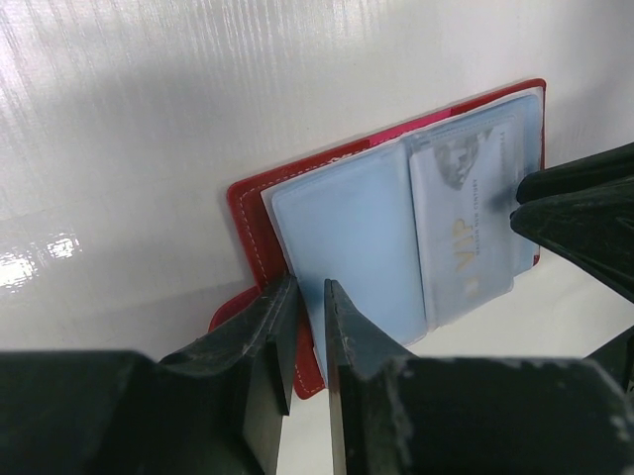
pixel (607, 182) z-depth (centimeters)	16.2
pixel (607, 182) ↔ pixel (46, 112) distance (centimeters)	20.4
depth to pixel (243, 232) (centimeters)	13.9
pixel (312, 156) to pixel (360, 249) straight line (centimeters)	4.2
